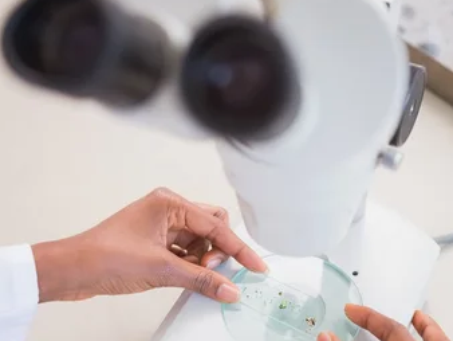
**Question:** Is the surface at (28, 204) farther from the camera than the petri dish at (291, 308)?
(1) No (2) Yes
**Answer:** (2)

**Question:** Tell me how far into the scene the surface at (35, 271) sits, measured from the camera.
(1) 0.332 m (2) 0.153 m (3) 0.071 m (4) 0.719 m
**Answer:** (4)

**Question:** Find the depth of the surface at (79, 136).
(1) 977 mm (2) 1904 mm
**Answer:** (1)

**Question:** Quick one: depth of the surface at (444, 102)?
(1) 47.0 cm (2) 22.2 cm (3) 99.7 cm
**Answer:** (3)

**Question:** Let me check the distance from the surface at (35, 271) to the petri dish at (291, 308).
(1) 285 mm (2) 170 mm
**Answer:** (2)

